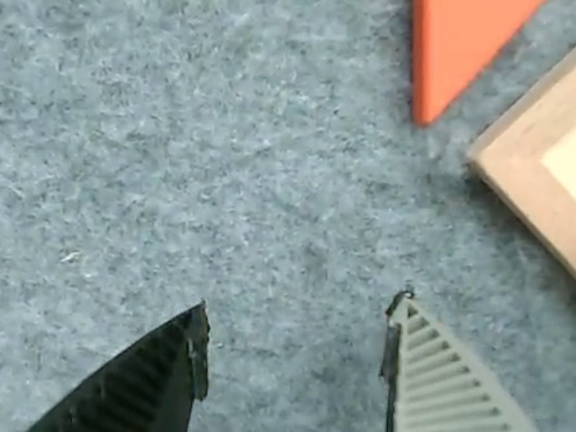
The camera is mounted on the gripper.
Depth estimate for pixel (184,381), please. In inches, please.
4.3 inches.
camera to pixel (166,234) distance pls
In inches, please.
5.4 inches.
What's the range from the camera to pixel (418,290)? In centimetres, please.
14.2 centimetres.
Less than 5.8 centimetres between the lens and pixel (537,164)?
No.
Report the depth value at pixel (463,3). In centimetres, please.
11.9 centimetres.
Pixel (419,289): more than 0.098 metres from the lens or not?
Yes.
